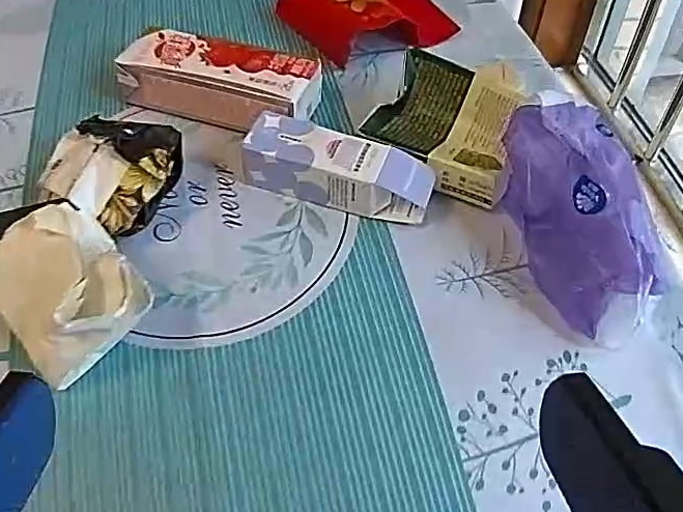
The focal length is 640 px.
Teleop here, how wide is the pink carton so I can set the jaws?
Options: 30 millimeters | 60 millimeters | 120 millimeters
60 millimeters
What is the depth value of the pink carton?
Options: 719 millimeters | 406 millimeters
406 millimeters
